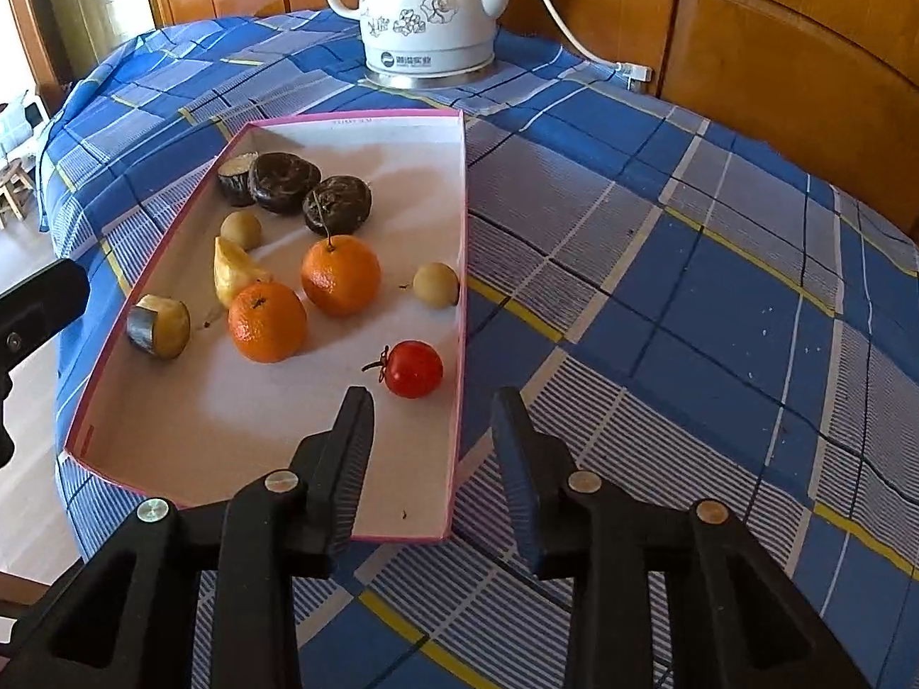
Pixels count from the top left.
If a caption for this image read 'the small red tomato near (411, 371) is on the left, the tangerine near (265, 313) is on the right', would the caption contain an error?
a) no
b) yes
Answer:
b) yes
Is the tangerine near (265, 313)'s pixel column index in the image higher than the white kettle's?
a) yes
b) no
Answer:
b) no
If a second camera were placed far out along the first camera's view direction, facing back at it, which object would it see as closer, the tangerine near (265, 313) or the white kettle?
a) the white kettle
b) the tangerine
Answer:
a) the white kettle
Would a depth camera at this viewpoint give the white kettle a greater depth reading than the tangerine near (265, 313)?
a) yes
b) no
Answer:
a) yes
If you cropped rows off the bottom of the photo one at a time, which of the tangerine near (265, 313) or the white kettle would disappear first?
a) the white kettle
b) the tangerine
Answer:
b) the tangerine
